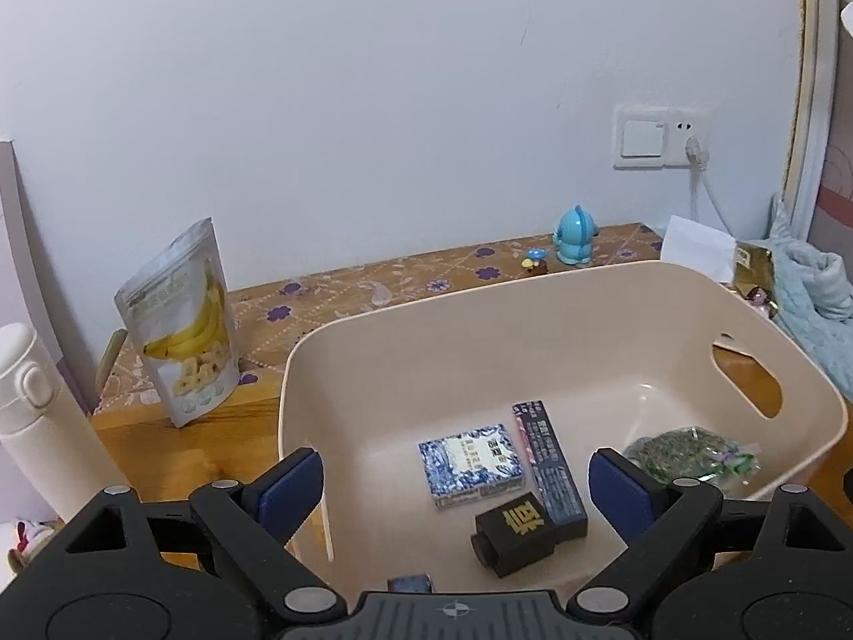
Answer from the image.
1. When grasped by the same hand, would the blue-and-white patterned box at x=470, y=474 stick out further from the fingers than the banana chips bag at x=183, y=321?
No.
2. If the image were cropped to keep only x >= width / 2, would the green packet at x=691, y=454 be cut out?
No.
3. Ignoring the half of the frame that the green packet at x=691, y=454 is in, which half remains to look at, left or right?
Left.
